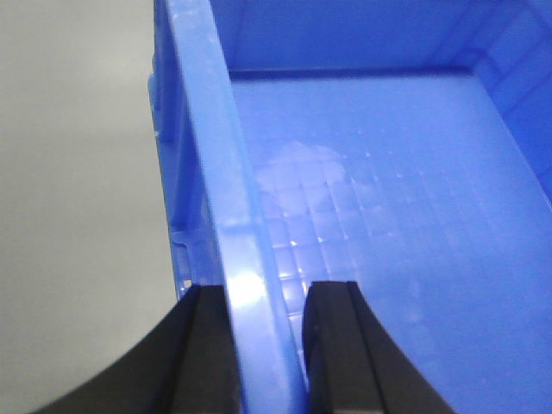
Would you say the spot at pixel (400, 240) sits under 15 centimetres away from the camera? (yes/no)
No
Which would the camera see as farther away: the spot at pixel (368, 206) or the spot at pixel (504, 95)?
The spot at pixel (504, 95)
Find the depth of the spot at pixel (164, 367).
About 7.3 centimetres
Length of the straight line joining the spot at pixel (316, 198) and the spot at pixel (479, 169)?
About 15.7 centimetres
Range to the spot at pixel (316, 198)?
About 32.3 centimetres
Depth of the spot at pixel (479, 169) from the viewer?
About 37.0 centimetres
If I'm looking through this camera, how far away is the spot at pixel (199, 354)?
About 8.2 centimetres
